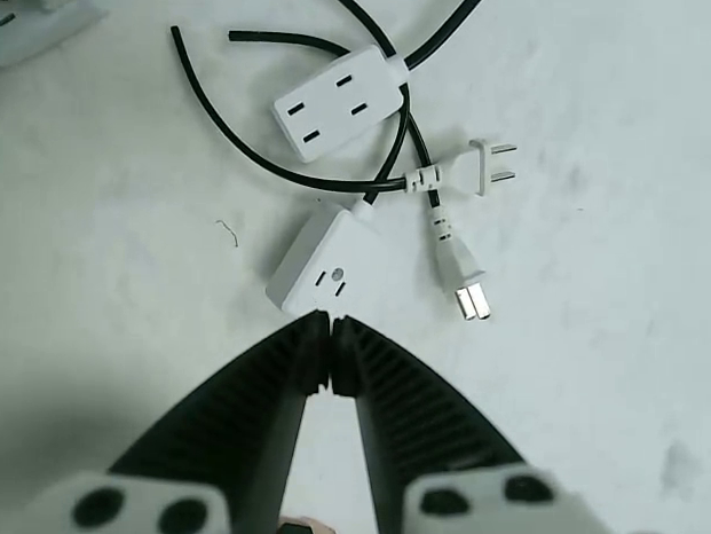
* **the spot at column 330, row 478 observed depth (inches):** 9.8
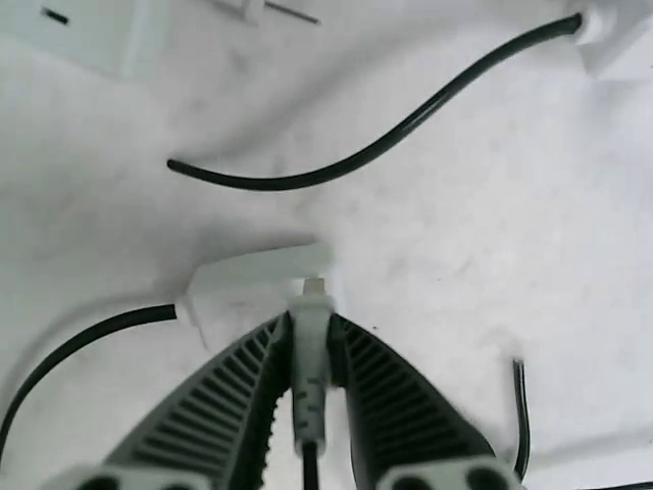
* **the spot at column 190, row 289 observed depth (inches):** 6.3
